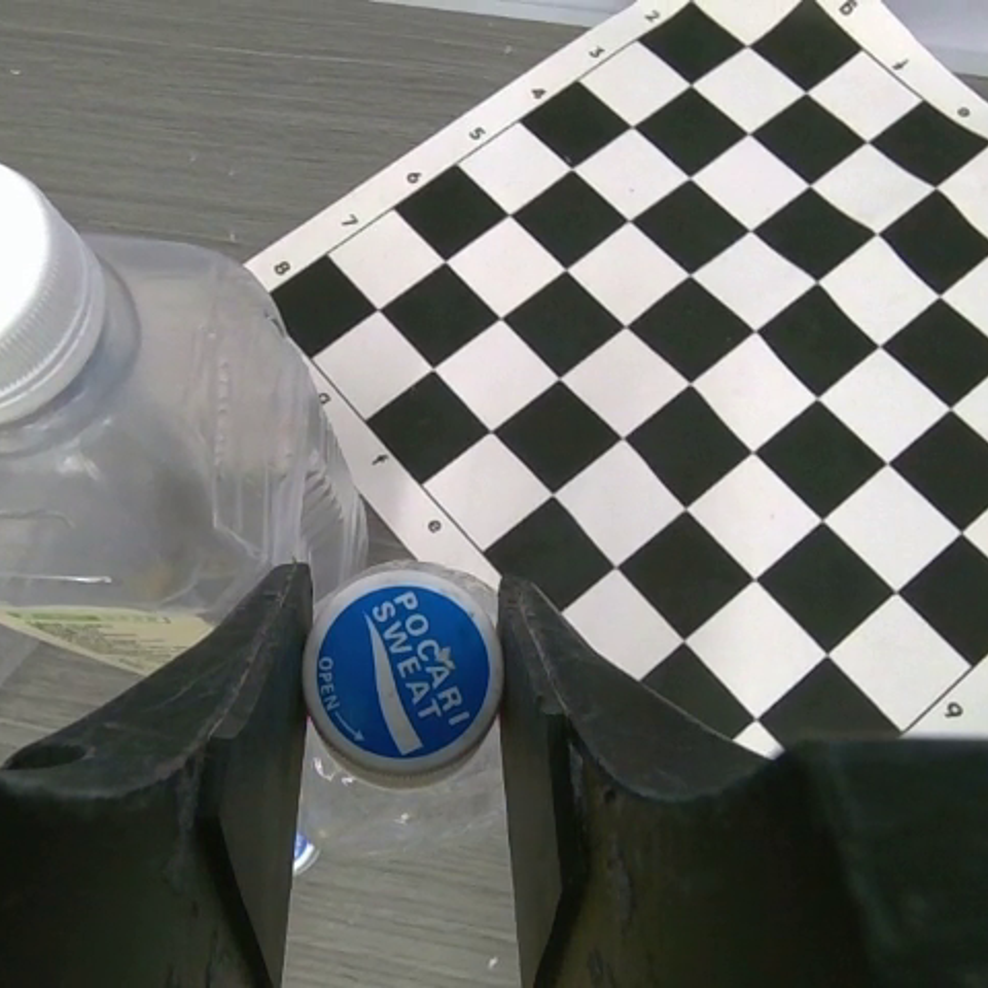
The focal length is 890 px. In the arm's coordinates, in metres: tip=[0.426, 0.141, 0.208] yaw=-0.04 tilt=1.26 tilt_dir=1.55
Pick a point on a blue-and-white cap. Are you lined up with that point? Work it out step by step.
Blue-and-white cap: pixel (402, 657)
Going straight down, the gripper lands at: (404, 597)
Gap right in the image ≈ 0.002 m
Gap up in the image ≈ -0.013 m
Image right, in the arm's axes = (cos(yaw), sin(yaw)) = (cos(-0.04), sin(-0.04)) = (0.999, -0.040)
Image up, in the arm's axes = (-sin(yaw), cos(yaw)) = (0.040, 0.999)
Move = gap right × image right + gap up × image up = 0.002 × (0.999, -0.040) + (-0.013) × (0.040, 0.999) = (0.001, -0.013) m
Target = tip + move = (0.426, 0.141) + (0.001, -0.013) = (0.427, 0.128) m
Length of the move = √(0.001² + (-0.013)²) = 0.013 m
Lined up (within 0.02 m)? 0.013 < 0.02, so yes
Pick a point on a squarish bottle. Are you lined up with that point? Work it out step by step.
Squarish bottle: pixel (112, 472)
Going straight down, the gripper lands at: (404, 597)
Gap right in the image ≈ -0.052 m
Gap up in the image ≈ 0.024 m
Image right, in the arm's axes = (cos(yaw), sin(yaw)) = (cos(-0.04), sin(-0.04)) = (0.999, -0.040)
Image up, in the arm's axes = (-sin(yaw), cos(yaw)) = (0.040, 0.999)
Move = gap right × image right + gap up × image up = -0.052 × (0.999, -0.040) + 0.024 × (0.040, 0.999) = (-0.051, 0.026) m
Target = tip + move = (0.426, 0.141) + (-0.051, 0.026) = (0.375, 0.167) m
Length of the move = √((-0.051)² + 0.026²) = 0.057 m
Lined up (within 0.02 m)? 0.057 ≥ 0.02, so no
